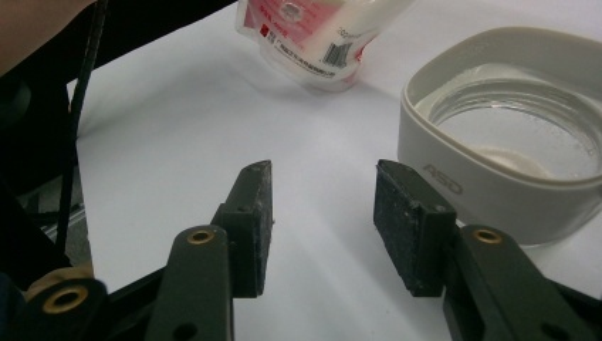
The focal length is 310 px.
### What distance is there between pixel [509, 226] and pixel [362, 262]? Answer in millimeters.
95 mm

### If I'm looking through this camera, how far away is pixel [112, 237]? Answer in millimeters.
244 mm

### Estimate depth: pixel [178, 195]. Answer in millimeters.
257 mm

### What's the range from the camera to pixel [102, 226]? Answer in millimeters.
255 mm

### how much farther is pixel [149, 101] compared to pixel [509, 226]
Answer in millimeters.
253 mm

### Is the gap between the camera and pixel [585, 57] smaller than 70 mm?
no

